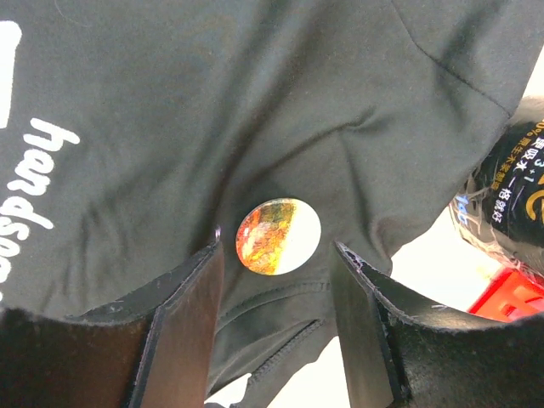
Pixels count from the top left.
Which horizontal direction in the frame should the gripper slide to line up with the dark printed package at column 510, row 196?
right
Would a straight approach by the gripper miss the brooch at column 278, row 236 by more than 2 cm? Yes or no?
no
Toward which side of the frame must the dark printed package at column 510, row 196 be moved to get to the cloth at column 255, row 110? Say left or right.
left
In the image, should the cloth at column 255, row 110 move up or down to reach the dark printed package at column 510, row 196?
down
